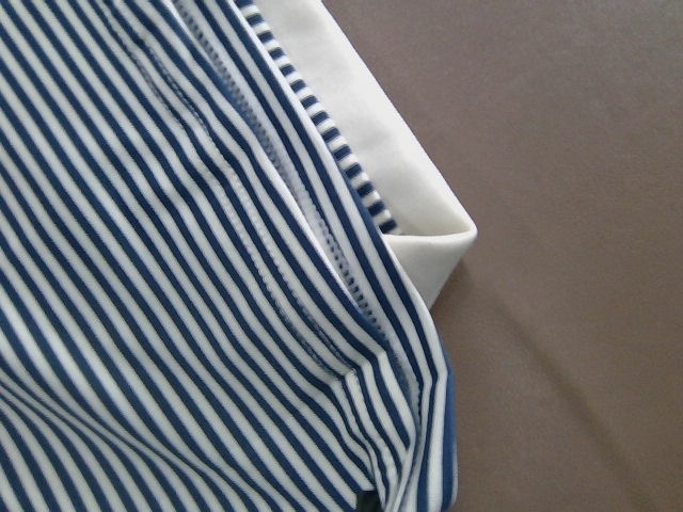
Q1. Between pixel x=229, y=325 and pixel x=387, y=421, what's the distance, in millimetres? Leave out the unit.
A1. 55

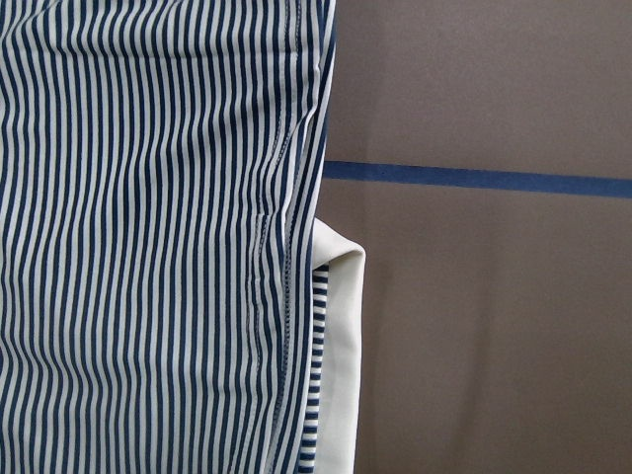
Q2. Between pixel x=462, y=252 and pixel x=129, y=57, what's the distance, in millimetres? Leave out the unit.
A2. 213

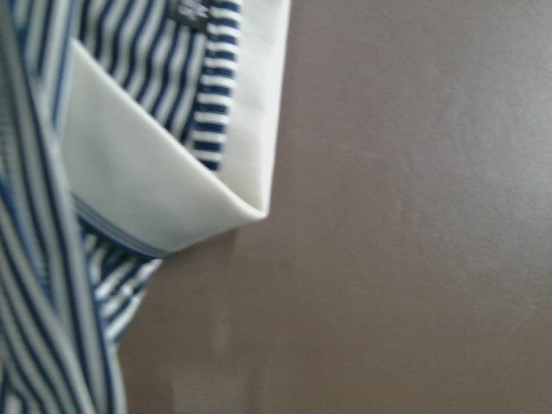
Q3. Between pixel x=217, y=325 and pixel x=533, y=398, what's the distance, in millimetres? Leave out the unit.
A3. 187

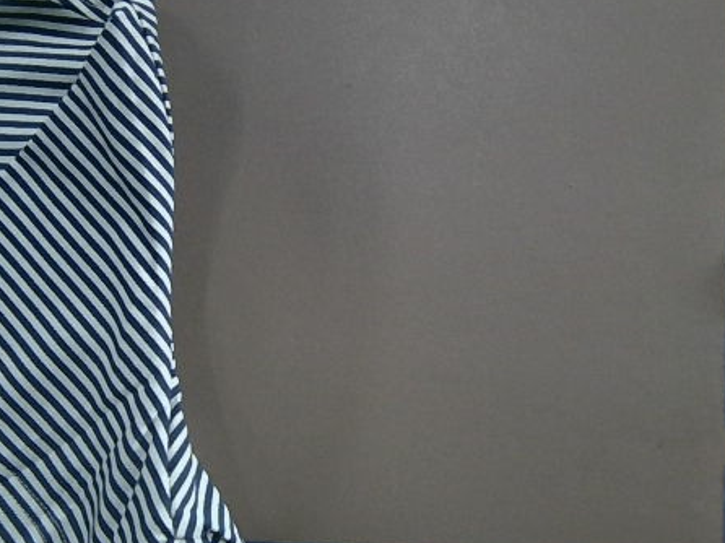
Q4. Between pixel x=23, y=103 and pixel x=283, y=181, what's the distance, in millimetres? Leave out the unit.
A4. 116

